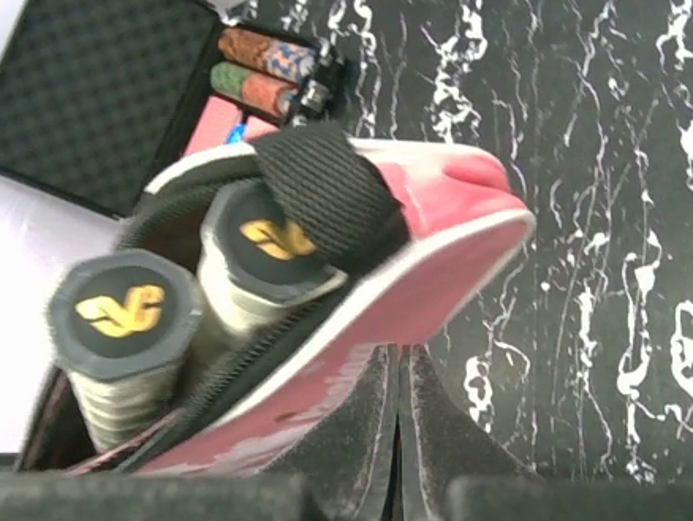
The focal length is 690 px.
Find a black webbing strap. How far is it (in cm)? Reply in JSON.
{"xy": [325, 182], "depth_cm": 13.5}
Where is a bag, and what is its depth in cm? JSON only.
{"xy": [399, 214], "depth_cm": 13.9}
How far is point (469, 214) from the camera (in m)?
0.159
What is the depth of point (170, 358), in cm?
14.1
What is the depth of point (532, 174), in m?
0.580
